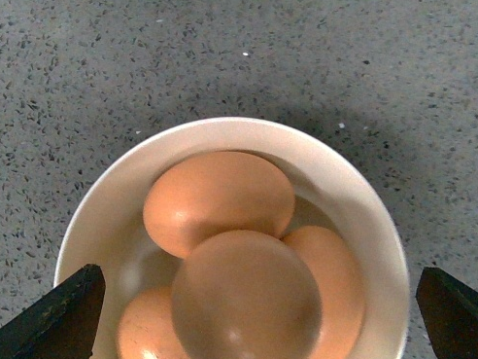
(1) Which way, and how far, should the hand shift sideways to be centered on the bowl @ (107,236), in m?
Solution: left by 0.050 m
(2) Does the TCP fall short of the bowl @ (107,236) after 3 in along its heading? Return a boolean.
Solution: false
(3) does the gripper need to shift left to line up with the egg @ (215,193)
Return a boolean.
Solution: true
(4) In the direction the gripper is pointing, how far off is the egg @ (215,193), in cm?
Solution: approx. 3.9 cm
